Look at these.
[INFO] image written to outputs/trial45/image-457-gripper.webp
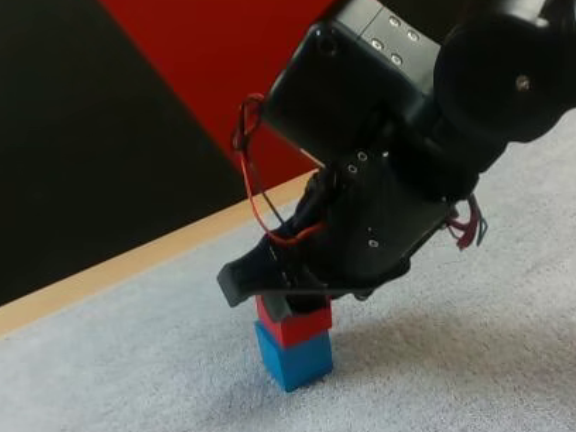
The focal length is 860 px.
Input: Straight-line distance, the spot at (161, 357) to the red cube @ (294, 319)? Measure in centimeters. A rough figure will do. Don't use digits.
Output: fifteen centimetres
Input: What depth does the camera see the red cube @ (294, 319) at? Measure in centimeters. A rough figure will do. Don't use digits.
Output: fifty-six centimetres
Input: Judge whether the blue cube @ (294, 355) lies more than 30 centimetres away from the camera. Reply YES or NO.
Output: YES
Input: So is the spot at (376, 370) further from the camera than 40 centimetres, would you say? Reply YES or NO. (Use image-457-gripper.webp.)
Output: YES
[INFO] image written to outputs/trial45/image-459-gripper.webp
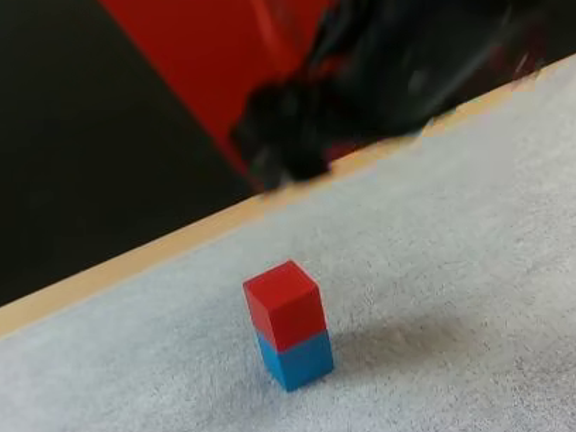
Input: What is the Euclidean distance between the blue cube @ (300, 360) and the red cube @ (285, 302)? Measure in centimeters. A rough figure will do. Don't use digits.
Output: five centimetres
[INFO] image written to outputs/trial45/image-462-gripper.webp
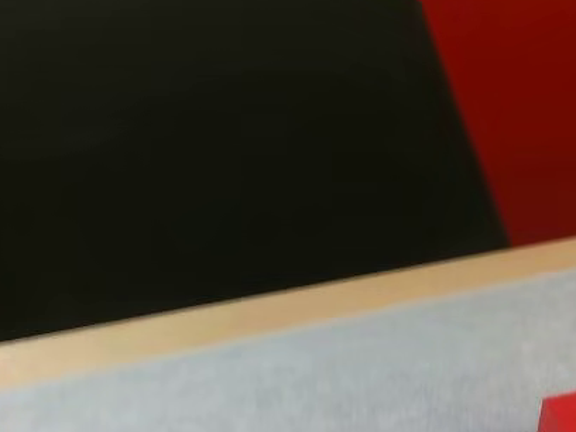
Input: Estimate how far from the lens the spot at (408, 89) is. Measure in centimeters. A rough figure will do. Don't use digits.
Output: ninety-five centimetres
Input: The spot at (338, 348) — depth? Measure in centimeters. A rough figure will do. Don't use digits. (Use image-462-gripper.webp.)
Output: sixty-two centimetres
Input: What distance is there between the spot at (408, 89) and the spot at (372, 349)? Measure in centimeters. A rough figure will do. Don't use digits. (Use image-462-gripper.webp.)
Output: forty-one centimetres
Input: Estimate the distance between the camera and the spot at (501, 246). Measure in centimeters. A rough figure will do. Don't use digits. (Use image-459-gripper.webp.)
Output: seventy centimetres
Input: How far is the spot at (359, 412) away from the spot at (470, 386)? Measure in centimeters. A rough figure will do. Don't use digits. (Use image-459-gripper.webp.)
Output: eight centimetres
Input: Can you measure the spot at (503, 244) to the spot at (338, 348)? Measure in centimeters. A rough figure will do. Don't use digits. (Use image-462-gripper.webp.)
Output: fifty-four centimetres
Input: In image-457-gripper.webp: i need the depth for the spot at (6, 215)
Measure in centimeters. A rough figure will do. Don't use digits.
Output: one hundred seven centimetres
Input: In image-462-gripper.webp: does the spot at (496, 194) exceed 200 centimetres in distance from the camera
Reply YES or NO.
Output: NO
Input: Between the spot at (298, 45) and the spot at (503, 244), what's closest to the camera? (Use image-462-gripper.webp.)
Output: the spot at (298, 45)
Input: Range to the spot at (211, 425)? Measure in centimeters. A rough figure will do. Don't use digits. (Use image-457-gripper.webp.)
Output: sixty centimetres
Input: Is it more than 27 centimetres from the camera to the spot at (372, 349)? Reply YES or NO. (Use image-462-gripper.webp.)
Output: YES
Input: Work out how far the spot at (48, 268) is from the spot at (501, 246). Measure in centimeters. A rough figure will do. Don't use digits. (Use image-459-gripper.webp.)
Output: sixty-four centimetres
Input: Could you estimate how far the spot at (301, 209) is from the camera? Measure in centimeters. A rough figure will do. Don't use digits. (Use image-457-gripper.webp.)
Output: forty-eight centimetres
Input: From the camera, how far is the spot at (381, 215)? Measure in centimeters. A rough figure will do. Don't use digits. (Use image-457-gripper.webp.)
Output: forty-four centimetres
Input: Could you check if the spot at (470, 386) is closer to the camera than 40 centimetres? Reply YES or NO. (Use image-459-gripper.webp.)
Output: NO
